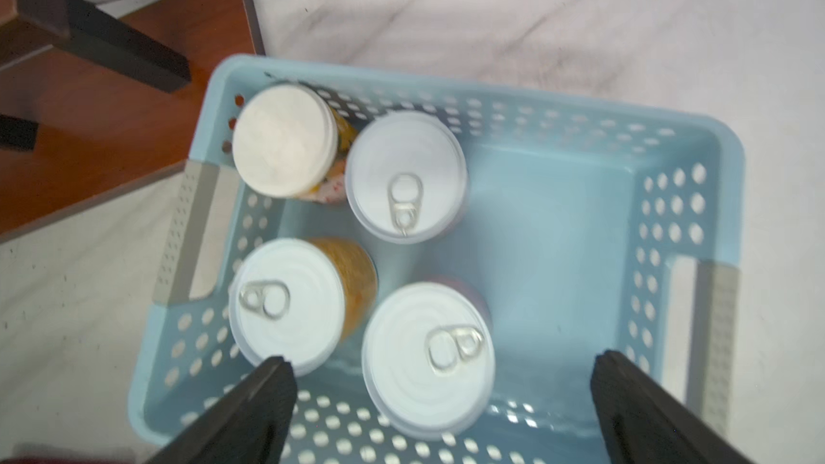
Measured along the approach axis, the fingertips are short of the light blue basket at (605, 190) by fifteen centimetres.
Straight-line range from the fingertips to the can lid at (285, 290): fourteen centimetres.
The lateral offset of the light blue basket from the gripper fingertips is twelve centimetres to the right.
